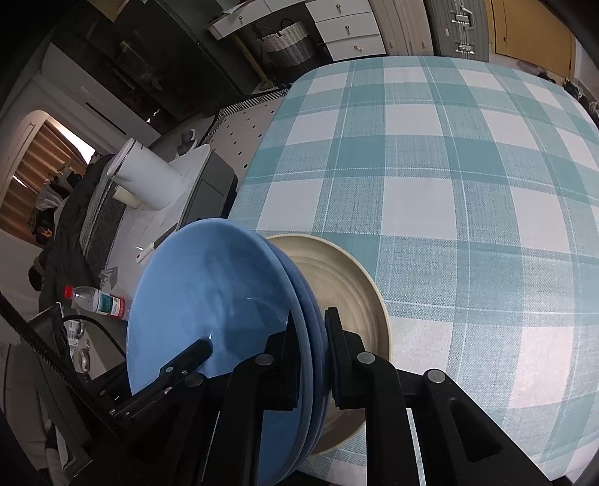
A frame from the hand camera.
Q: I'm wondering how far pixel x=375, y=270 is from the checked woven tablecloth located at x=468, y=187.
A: 14 cm.
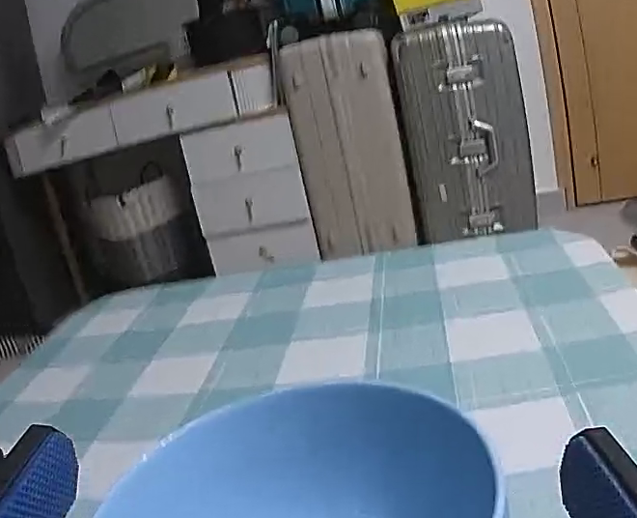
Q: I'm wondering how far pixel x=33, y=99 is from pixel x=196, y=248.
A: 95 cm.
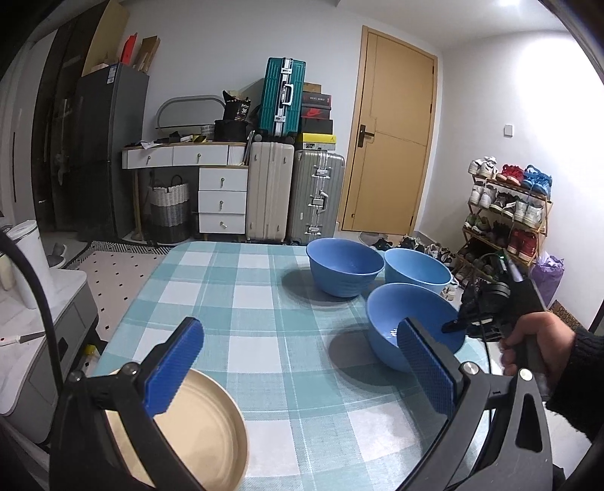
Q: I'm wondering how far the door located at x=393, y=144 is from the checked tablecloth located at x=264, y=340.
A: 226 cm.
